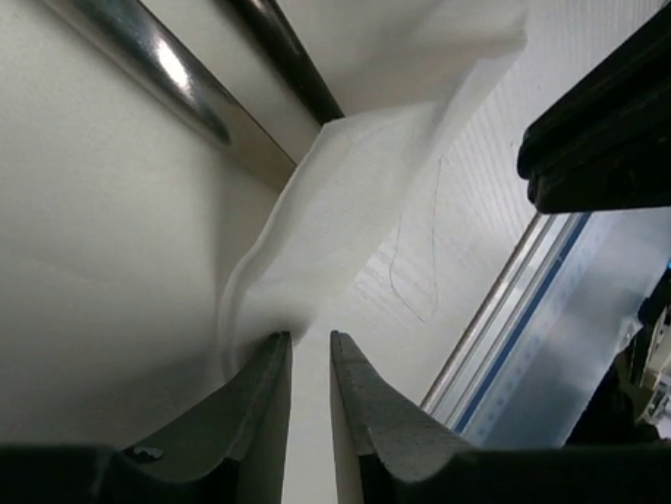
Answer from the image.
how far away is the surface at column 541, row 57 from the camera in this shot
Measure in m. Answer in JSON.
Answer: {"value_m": 0.193}
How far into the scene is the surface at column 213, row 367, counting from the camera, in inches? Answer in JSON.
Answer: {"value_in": 5.0}
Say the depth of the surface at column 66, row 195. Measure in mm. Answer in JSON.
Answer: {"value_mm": 81}
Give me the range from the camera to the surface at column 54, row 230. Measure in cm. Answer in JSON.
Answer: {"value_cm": 8.2}
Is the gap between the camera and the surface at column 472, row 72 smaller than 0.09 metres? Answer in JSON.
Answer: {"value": false}
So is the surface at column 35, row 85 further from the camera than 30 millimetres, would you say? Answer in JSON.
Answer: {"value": true}
